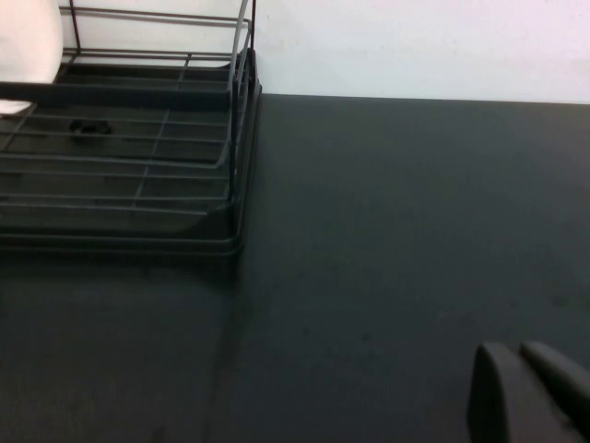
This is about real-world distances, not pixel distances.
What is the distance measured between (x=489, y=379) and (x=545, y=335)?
30.0cm

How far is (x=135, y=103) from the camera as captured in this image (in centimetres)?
33.5

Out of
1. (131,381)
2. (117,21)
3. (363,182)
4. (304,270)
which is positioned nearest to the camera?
(131,381)

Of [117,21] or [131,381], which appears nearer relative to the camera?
[131,381]

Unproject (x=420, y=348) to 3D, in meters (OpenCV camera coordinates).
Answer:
(0.085, 0.076, 0.352)

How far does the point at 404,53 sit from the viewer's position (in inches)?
23.82

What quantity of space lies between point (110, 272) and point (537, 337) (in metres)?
0.288

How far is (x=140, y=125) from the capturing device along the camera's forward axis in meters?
0.514

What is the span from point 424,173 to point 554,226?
115mm

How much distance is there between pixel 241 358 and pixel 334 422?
0.066m

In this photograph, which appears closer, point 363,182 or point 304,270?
point 304,270

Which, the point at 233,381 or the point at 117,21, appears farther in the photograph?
the point at 117,21

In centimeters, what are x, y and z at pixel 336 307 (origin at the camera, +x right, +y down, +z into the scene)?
(3.3, 5.3, 37.1)

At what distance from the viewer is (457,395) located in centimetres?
32.9

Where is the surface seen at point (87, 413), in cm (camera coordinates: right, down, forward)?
(-10.6, 9.8, 29.7)

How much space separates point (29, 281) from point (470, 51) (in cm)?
49.2

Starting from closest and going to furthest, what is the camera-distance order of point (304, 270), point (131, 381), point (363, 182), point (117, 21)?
point (131, 381)
point (304, 270)
point (363, 182)
point (117, 21)

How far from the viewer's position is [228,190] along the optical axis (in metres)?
0.415

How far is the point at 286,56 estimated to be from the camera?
609mm

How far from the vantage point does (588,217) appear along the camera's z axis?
0.477m

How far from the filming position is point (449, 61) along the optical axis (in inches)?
24.03

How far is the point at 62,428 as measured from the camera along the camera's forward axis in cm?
28.9

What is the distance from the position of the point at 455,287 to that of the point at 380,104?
26.6 cm
